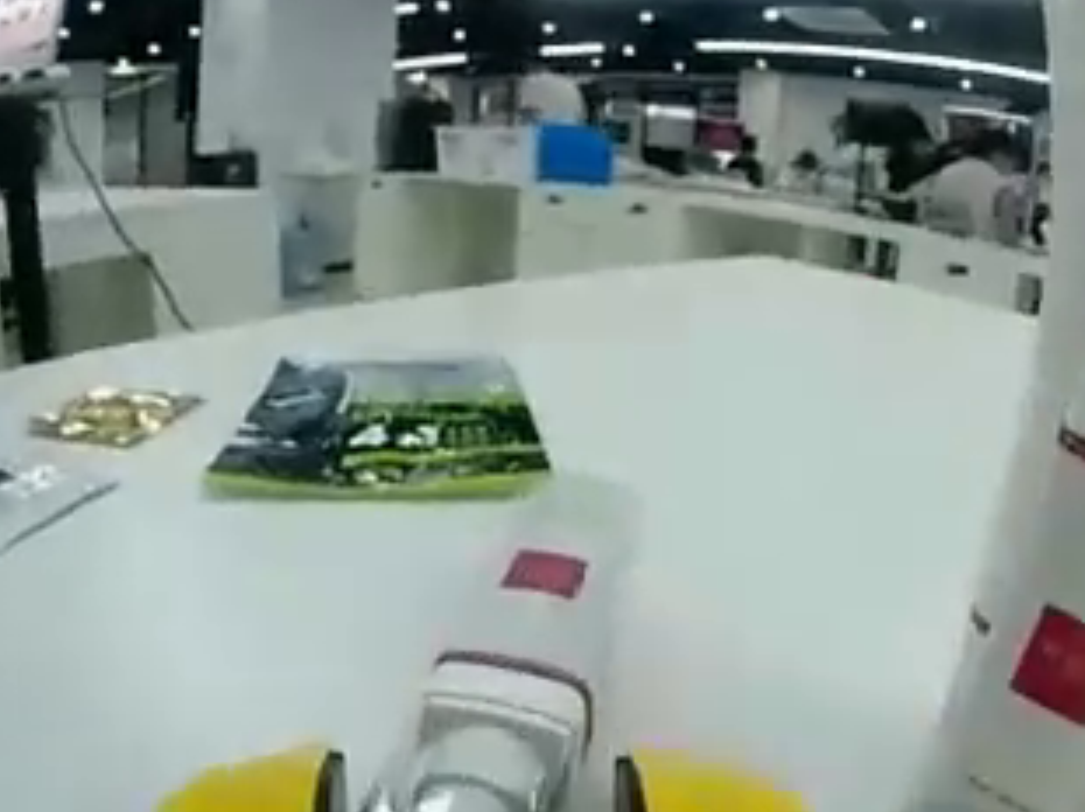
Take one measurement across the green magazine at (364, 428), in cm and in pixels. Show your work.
Real span ≈ 12.0 cm
Opposite edges: (236, 428), (537, 428)
Span in pixels = 537 - 236 = 301 px
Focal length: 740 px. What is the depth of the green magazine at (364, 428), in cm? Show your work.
Distance = focal length × real span / span in pixels = 740 × 12.0 / 301 = 29.5 cm
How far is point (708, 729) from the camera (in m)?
0.151
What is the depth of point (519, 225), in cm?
294.5
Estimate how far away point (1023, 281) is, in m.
1.852
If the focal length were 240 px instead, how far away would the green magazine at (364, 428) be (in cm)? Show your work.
Distance = focal length × real span / span in pixels = 240 × 12.0 / 301 = 9.6 cm
